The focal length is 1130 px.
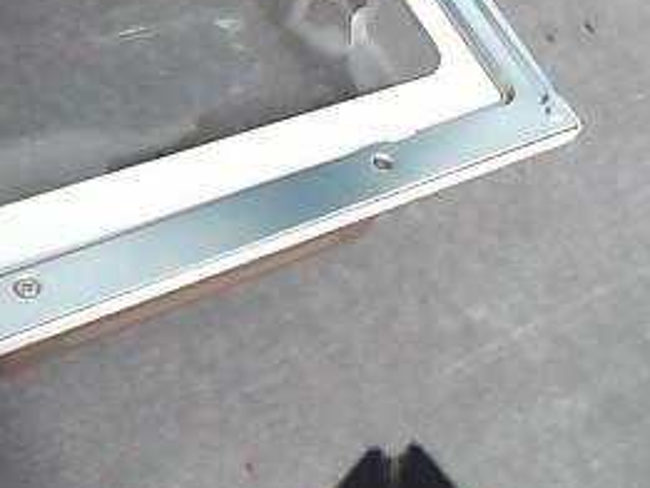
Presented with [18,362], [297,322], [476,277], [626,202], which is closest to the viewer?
[18,362]

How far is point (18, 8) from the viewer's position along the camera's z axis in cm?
41.2

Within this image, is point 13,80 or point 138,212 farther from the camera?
point 13,80

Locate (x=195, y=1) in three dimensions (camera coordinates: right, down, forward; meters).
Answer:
(-0.050, -0.095, 0.442)

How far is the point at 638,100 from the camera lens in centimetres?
49.8

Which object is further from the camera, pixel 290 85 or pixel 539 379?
pixel 290 85

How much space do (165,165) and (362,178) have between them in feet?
0.210

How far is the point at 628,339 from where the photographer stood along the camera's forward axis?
43.0cm

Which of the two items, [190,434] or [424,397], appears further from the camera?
[424,397]

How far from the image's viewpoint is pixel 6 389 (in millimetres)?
345

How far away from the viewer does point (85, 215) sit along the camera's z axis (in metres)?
0.334

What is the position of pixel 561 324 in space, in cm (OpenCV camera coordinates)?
(8.9, 3.1, 42.3)

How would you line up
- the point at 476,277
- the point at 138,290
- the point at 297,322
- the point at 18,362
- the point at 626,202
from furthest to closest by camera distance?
the point at 626,202, the point at 476,277, the point at 297,322, the point at 18,362, the point at 138,290

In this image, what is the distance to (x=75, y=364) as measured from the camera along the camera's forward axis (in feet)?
1.164

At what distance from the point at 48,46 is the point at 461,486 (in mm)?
211

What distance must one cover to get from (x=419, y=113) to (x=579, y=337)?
10.6 cm

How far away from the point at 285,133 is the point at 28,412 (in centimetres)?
11.7

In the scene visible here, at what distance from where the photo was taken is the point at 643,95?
19.66 inches

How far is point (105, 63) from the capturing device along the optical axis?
1.355ft

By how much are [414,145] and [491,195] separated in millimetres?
69

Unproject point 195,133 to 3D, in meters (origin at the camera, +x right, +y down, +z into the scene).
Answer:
(-0.047, -0.040, 0.411)

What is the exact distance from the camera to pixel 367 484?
0.111m

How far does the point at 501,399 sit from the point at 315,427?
0.234 ft
